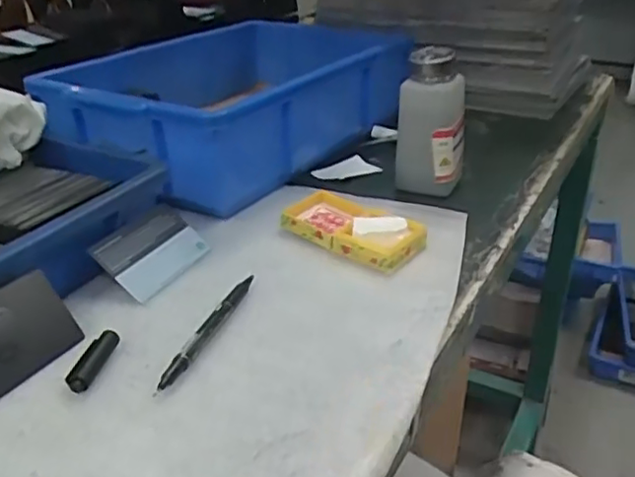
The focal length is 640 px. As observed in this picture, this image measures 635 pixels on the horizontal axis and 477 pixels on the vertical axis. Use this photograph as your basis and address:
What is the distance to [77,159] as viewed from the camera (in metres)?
0.531

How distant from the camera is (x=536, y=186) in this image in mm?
603

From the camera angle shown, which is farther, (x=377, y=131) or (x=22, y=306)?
(x=377, y=131)

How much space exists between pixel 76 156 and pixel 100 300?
0.155 metres

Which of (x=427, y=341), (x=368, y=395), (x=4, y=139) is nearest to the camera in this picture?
(x=368, y=395)

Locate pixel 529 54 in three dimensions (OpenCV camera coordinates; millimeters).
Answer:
(236, -204, 710)

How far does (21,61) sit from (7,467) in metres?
0.476

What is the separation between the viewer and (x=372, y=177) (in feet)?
2.044

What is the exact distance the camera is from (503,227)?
52.5 centimetres

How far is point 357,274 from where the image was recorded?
47.1cm

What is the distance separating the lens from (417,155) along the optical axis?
21.71 inches

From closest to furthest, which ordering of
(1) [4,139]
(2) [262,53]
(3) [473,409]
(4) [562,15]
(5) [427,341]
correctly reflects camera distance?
(5) [427,341]
(1) [4,139]
(4) [562,15]
(2) [262,53]
(3) [473,409]

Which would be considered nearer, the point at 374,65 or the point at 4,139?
the point at 4,139

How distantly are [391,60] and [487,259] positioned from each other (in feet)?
0.870

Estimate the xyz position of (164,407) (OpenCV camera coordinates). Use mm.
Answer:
(-84, 92, 350)

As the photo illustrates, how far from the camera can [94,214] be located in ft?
1.421

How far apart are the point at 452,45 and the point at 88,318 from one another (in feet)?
1.651

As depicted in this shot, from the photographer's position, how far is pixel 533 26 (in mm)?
678

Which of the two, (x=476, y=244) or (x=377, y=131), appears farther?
(x=377, y=131)

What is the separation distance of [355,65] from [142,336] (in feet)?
1.149

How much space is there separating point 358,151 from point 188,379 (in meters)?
0.355

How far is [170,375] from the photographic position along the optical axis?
0.366 metres

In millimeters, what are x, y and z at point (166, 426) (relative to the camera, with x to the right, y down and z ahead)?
(-80, 100, 340)
